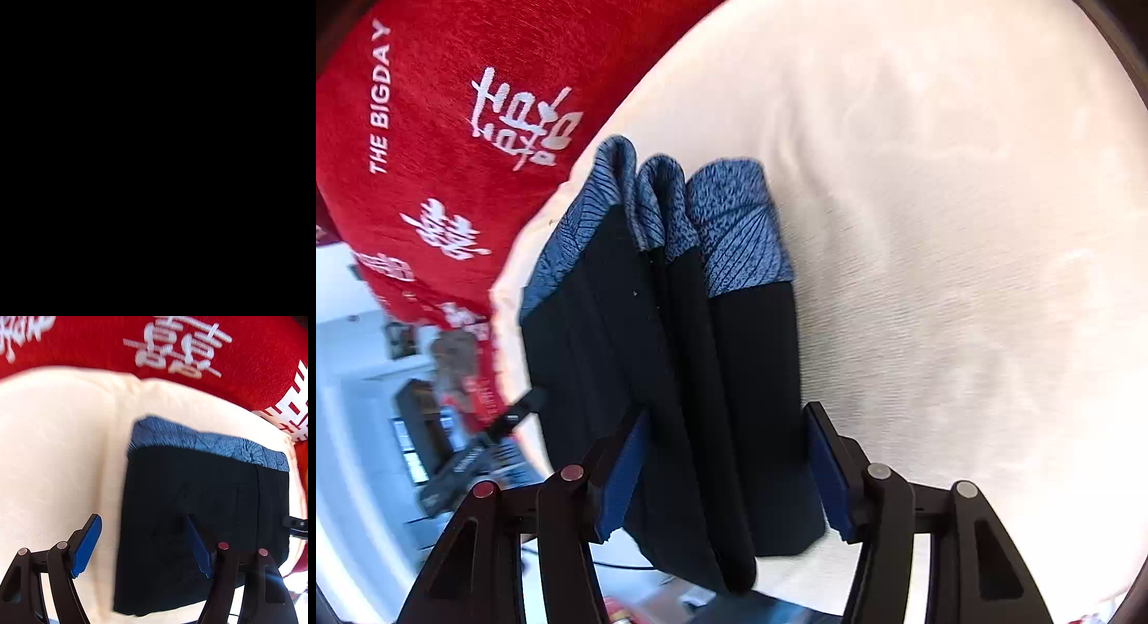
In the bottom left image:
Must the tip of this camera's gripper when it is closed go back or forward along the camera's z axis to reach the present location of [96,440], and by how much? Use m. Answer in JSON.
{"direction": "forward", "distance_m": 0.040}

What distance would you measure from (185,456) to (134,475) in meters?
0.053

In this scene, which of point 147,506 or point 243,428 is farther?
point 243,428

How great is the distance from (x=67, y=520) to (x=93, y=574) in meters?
0.069

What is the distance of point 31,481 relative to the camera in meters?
0.128

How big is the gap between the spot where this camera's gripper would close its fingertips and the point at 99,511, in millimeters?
54

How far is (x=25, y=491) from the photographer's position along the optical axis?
0.122 meters

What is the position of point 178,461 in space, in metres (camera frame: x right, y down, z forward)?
(0.023, -0.008, 0.139)

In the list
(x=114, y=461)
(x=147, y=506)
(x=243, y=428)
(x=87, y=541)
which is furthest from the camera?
(x=243, y=428)

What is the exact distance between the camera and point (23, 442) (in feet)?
0.436

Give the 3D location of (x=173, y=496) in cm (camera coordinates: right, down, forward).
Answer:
(1.8, 2.3, 12.8)

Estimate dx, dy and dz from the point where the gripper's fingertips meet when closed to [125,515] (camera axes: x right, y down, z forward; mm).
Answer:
(-14, -2, -6)

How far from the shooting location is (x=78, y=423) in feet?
0.539

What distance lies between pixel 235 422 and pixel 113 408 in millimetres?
216

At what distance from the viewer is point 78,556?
2.36 inches

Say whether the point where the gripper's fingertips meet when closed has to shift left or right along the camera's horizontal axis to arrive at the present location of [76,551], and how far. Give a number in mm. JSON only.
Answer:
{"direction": "left", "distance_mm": 30}

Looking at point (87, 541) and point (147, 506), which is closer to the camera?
point (87, 541)

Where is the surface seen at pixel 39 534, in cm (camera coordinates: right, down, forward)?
(-12.8, 7.1, 11.6)

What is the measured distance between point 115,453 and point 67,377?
0.520ft

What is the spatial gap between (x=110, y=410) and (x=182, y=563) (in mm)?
200

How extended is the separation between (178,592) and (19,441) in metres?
0.254

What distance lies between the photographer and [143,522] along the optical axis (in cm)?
11.9

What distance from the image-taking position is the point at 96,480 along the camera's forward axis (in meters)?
0.157

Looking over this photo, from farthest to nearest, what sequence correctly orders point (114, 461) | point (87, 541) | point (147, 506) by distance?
point (114, 461)
point (147, 506)
point (87, 541)

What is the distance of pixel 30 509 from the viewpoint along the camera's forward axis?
120mm

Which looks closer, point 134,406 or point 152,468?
point 152,468

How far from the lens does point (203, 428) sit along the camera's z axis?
215 mm
